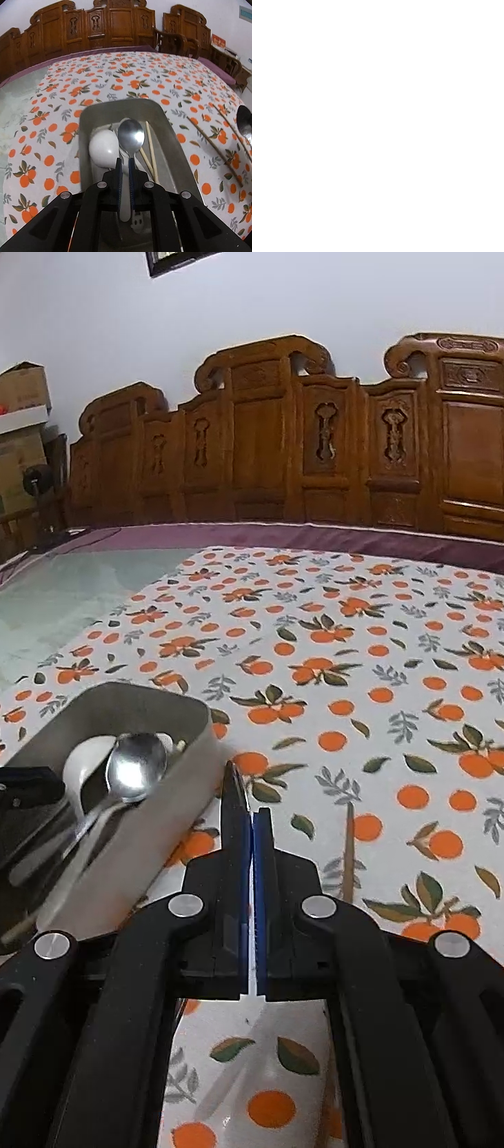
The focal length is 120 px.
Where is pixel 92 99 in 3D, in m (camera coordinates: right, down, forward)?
(-0.078, -0.064, 0.268)

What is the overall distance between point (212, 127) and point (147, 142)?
17.2 centimetres

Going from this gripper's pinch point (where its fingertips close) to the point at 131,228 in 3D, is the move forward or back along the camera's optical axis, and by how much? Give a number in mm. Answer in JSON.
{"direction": "back", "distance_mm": 19}

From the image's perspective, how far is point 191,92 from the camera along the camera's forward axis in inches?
12.20

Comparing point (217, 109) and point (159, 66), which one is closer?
point (217, 109)

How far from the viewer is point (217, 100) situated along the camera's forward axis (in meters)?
0.30

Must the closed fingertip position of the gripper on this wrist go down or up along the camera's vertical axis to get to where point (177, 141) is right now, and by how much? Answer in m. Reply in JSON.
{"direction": "up", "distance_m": 0.023}

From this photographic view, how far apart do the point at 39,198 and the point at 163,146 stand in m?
0.22

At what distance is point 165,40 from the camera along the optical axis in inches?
30.34

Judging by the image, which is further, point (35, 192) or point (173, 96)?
point (173, 96)

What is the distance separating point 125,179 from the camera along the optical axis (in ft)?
0.52

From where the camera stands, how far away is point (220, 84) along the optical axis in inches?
15.36

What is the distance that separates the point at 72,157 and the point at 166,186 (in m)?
0.15

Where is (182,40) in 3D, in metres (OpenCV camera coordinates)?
(0.363, -0.564, 0.562)

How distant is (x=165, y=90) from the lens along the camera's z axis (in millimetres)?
302

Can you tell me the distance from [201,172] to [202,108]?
17.9cm

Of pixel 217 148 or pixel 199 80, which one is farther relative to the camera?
pixel 199 80

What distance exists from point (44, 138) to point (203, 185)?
0.987 feet

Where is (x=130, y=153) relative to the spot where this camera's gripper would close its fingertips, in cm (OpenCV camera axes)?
(0.7, -0.2, 4.0)

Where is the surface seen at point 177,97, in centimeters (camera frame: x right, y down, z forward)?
(13.5, -7.5, 28.4)

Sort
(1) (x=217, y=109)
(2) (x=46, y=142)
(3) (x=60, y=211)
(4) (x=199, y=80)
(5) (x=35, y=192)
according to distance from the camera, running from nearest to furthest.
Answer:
(3) (x=60, y=211), (5) (x=35, y=192), (2) (x=46, y=142), (1) (x=217, y=109), (4) (x=199, y=80)

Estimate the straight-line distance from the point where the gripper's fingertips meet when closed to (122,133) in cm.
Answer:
4.9

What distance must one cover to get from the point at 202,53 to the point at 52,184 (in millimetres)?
1740

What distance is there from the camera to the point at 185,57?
566mm

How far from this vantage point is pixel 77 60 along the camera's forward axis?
0.46 m

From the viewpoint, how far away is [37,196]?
12.6cm

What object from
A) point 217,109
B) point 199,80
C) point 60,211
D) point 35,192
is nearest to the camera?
point 60,211
